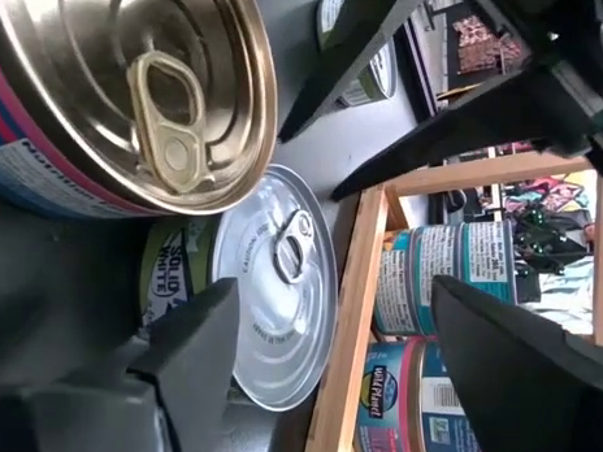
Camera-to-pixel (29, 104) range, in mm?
71
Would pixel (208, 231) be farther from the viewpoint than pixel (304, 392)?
No.
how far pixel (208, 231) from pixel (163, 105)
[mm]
40
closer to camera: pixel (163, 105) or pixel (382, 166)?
pixel (163, 105)
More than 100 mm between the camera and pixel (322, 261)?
Yes.
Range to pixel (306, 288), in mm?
165
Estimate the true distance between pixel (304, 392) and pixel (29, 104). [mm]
128
